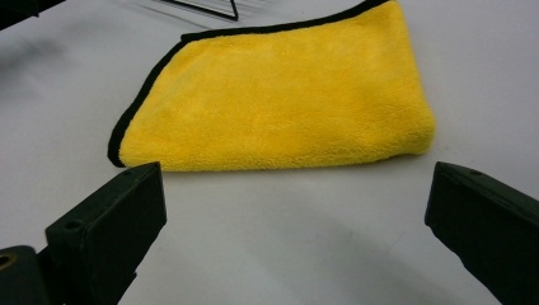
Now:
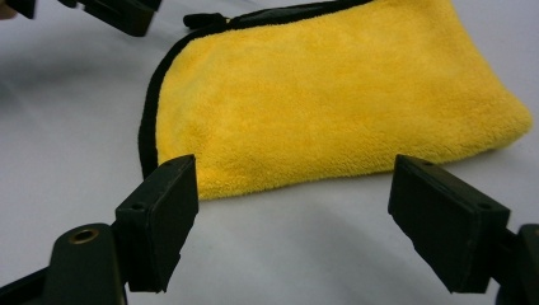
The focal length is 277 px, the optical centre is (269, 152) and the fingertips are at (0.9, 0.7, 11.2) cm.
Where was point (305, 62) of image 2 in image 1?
[270, 67]
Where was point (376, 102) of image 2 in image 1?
[314, 102]
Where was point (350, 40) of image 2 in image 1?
[314, 50]
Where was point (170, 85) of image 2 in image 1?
[164, 78]
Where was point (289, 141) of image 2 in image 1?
[233, 130]
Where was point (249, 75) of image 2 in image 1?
[223, 75]
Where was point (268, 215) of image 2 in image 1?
[212, 198]
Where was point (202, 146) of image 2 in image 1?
[168, 124]
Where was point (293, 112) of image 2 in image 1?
[245, 106]
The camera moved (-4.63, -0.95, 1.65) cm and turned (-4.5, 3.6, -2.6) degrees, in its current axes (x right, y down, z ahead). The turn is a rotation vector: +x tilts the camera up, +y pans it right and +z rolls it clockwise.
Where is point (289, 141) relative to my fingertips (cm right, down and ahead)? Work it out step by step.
In image 1: (233, 130)
Lens distortion: small
Corrected for the turn = (233, 130) rotated by (4.5, -3.6, 2.6) degrees = (216, 106)
Disparity in x = 216 - 289 = -73 px
Pixels from centre = 216 - 269 = -53 px
Depth = (focal length · move right - pixels from centre · move ahead) / disparity = (277 · (-4.63) - (-53) · 1.65) / (-73) = (-1282.51 - (-87.45)) / (-73) = -1195.06 / (-73) = 16.4 cm
Right of the camera = (x - centre x) · depth / focal length = (289 - 269) · 16.4 / 277 = 1.2 cm
Down from the camera = (y - centre y) · depth / focal length = (141 - 152) · 16.4 / 277 = -0.7 cm
From the fingertips = (right, down, depth) - fingertips = (1.2, -0.7, 16.4) - (0.9, 0.7, 11.2) = (0.3, -1.4, 5.2) cm
Would closing now pinch that exact spot? no
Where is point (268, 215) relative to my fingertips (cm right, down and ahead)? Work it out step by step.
In image 1: (212, 198)
Lens distortion: small
Corrected for the turn = (212, 198) rotated by (4.5, -3.6, 2.6) degrees = (193, 173)
Disparity in x = 193 - 268 = -75 px
Pixels from centre = 193 - 269 = -76 px
Depth = (focal length · move right - pixels from centre · move ahead) / disparity = (277 · (-4.63) - (-76) · 1.65) / (-75) = (-1282.51 - (-125.4)) / (-75) = -1157.11 / (-75) = 15.4 cm
Right of the camera = (x - centre x) · depth / focal length = (268 - 269) · 15.4 / 277 = -0.1 cm
Down from the camera = (y - centre y) · depth / focal length = (215 - 152) · 15.4 / 277 = 3.5 cm
From the fingertips = (right, down, depth) - fingertips = (-0.1, 3.5, 15.4) - (0.9, 0.7, 11.2) = (-1.0, 2.8, 4.2) cm
Would closing now pinch that exact spot? no
